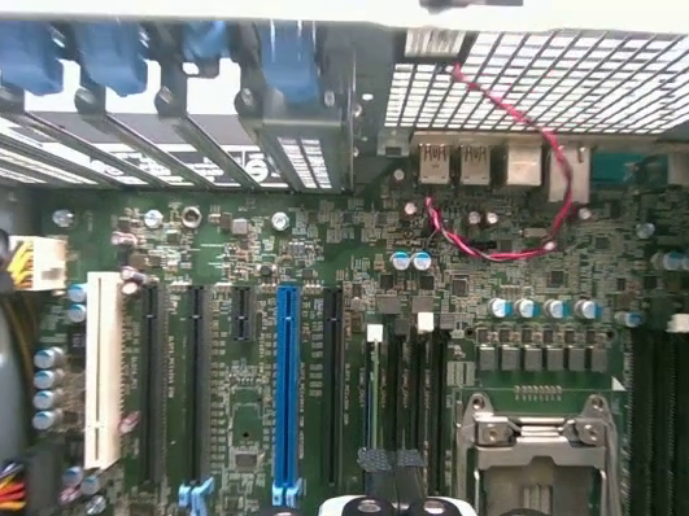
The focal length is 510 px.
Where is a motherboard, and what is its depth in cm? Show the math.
Pixel: (304, 337)
Edges: (37, 384), (634, 341)
Apparent span = √((634 - 37)² + (384 - 341)²) = 599 px
Physical span ≈ 27.8 cm
Distance = focal length × physical span / apparent span = 510 × 27.8 / 599 = 23.7 cm
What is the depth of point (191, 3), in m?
0.09
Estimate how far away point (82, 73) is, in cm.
12.6
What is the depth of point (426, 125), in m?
0.20
